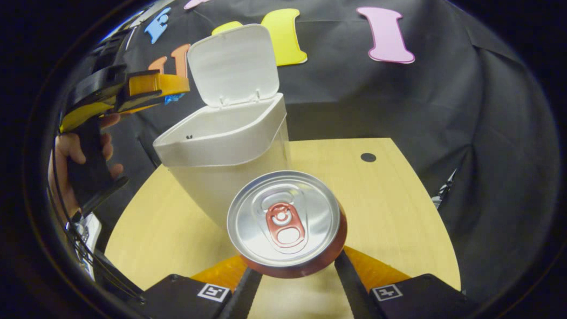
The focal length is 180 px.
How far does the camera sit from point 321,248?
0.243ft

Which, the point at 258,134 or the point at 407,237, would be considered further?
the point at 407,237

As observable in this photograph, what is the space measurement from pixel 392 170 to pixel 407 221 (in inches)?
8.23

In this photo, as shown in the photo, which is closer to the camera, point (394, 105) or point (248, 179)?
point (248, 179)

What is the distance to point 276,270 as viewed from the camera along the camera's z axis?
76 millimetres

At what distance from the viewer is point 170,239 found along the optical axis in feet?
1.20

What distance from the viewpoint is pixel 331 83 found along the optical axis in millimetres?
523

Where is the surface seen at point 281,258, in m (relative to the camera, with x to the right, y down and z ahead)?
(-0.002, 0.057, 0.074)

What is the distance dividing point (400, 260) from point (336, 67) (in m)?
0.64

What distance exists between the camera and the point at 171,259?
0.31 m

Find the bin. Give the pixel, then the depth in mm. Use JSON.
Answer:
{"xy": [224, 141], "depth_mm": 194}

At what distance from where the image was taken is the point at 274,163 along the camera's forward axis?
0.27 meters

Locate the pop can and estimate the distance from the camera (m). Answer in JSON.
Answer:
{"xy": [285, 222], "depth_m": 0.088}

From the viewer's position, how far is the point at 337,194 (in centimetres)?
43.4

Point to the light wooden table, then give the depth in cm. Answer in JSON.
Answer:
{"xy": [386, 201], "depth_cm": 37.5}

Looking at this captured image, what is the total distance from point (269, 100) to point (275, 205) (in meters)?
0.28

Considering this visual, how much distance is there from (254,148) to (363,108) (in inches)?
20.19

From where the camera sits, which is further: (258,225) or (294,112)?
(294,112)

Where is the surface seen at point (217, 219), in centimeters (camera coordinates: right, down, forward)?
(-14.9, 14.5, 33.9)

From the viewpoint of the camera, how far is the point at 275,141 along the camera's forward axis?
0.878 ft
